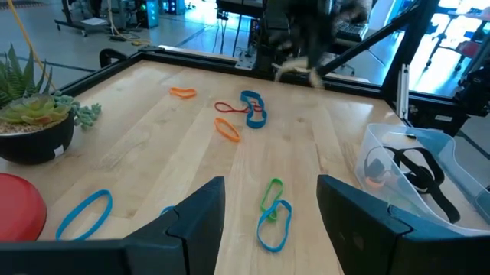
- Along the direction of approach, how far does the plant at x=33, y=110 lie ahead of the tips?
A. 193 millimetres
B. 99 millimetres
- A. 193 millimetres
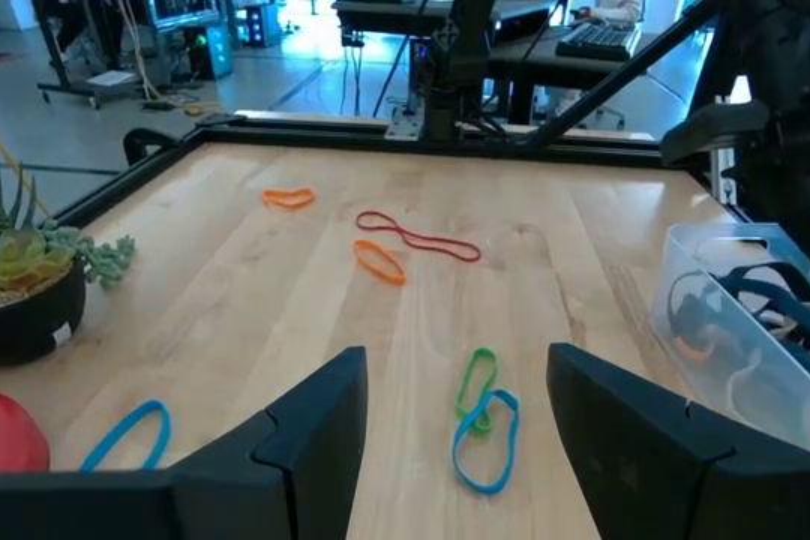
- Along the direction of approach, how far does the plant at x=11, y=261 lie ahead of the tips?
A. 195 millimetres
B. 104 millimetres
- A. 195 millimetres
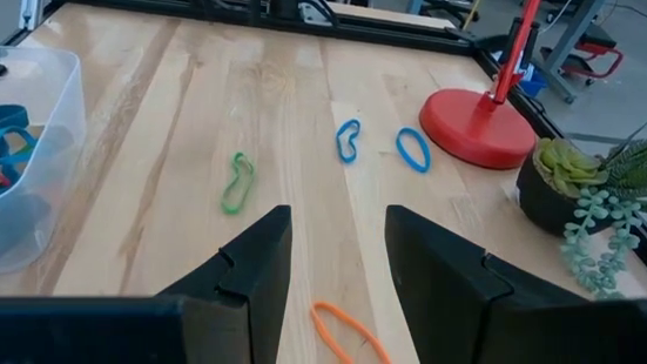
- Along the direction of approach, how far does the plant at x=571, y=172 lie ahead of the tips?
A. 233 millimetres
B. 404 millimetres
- A. 233 millimetres
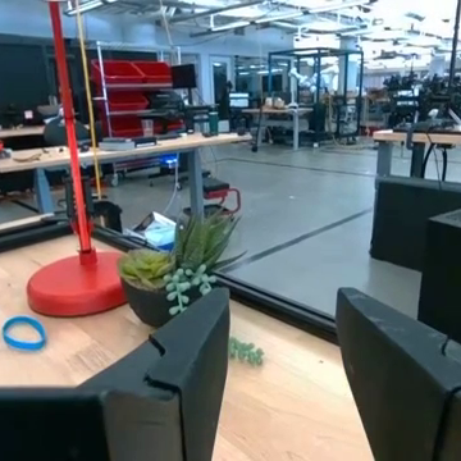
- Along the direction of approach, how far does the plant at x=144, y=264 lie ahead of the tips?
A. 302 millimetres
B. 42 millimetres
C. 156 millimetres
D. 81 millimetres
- A. 302 millimetres
